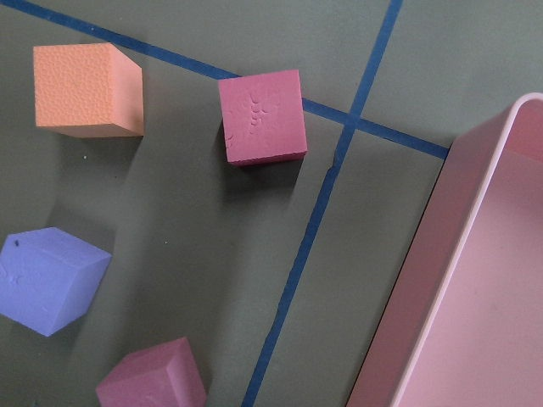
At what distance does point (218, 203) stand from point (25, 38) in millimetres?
230

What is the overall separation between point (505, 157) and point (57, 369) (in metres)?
0.443

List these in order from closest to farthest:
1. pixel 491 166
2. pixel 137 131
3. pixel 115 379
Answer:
1. pixel 491 166
2. pixel 115 379
3. pixel 137 131

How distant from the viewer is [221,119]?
347 mm

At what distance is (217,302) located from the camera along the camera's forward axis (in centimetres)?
35.3

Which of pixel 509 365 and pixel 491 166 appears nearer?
pixel 491 166

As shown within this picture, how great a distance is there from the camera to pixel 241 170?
13.69 inches

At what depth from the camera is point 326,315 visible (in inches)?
13.73

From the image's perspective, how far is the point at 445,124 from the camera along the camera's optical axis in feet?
1.111

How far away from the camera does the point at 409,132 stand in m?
0.340

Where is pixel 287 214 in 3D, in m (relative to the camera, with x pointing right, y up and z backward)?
(0.013, -0.011, -0.347)

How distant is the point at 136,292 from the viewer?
0.356 metres

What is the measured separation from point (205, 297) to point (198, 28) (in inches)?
9.40

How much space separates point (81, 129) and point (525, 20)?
38.1 centimetres

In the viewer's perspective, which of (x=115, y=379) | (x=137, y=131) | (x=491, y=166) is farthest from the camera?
(x=137, y=131)

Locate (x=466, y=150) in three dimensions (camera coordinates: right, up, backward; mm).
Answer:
(146, 39, -295)

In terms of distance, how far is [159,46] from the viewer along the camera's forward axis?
347mm

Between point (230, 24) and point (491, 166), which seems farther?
point (230, 24)

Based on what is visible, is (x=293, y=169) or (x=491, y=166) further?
(x=293, y=169)

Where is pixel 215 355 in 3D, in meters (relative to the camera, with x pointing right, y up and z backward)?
(-0.052, -0.139, -0.355)

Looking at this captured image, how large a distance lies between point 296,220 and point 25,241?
216 mm

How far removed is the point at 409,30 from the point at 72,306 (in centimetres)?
36.5

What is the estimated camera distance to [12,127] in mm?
355
